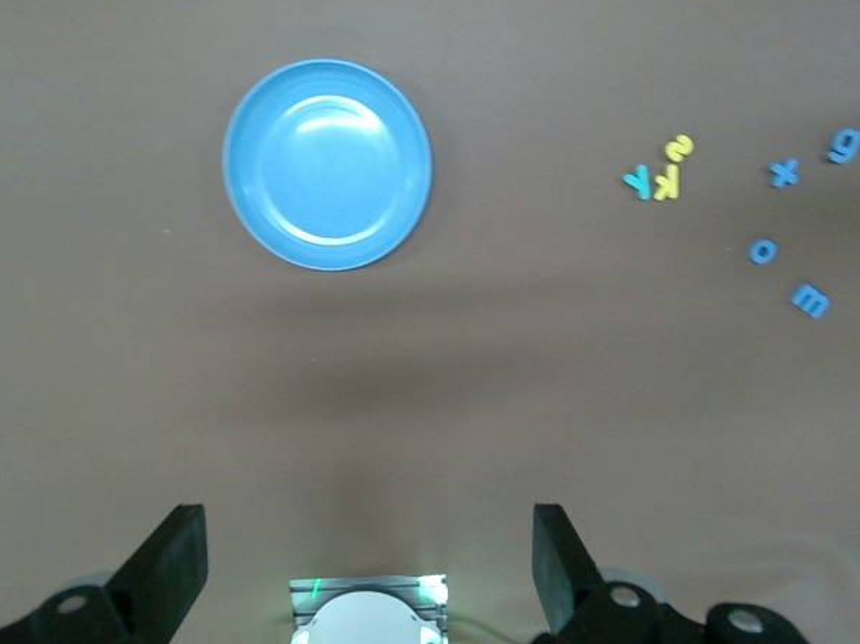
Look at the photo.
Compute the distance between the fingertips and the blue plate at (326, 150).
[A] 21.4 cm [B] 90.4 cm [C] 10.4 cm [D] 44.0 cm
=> D
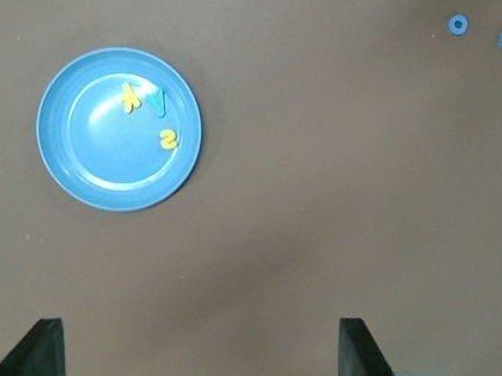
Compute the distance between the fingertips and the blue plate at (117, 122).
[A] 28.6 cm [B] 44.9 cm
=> B
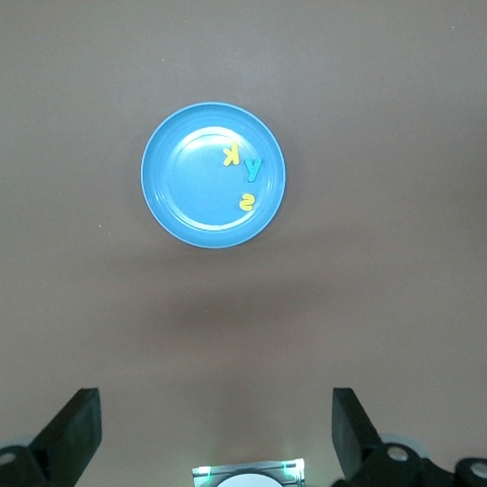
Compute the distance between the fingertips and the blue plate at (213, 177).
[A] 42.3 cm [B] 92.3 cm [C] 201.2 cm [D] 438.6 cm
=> A
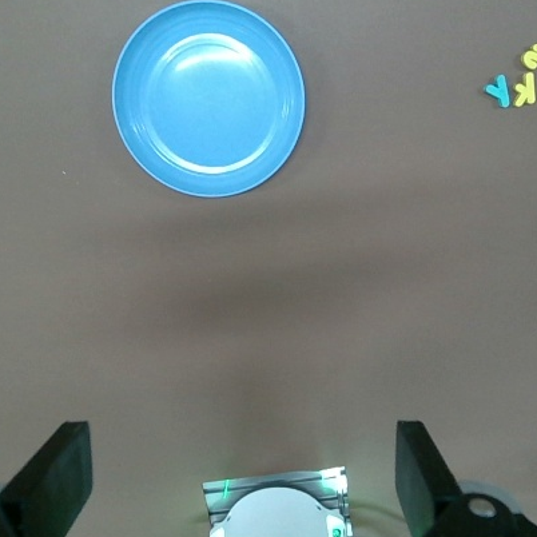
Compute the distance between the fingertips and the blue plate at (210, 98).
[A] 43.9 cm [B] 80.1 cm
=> A
